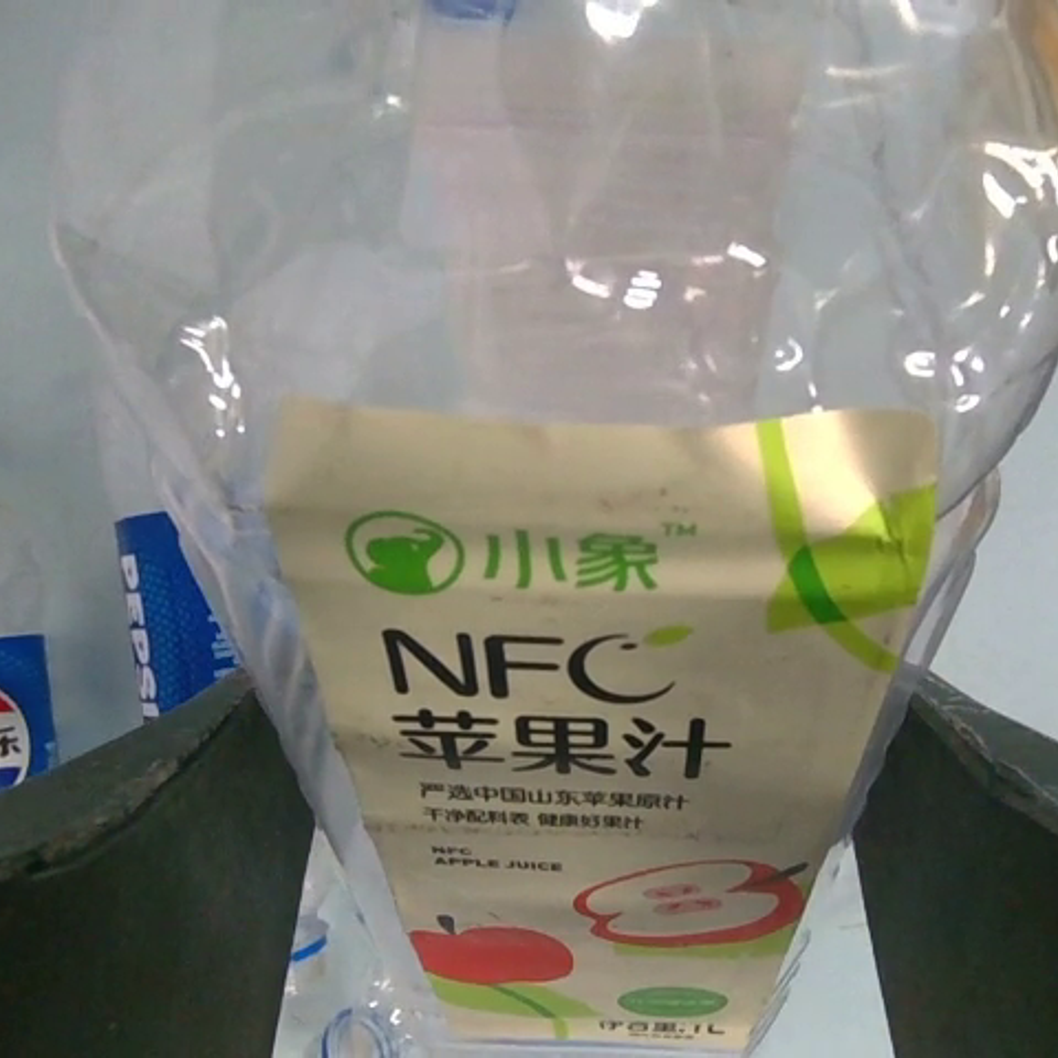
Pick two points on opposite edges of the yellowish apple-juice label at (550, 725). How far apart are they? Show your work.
Physical size: about 5.3 cm
Edges: (331, 721), (873, 732)
Size in pixels = sqrt((873 - 331)^2 + (732 - 721)^2) = 542 px
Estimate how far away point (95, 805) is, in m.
0.081
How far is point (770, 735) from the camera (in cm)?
9.4
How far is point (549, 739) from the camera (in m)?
0.094
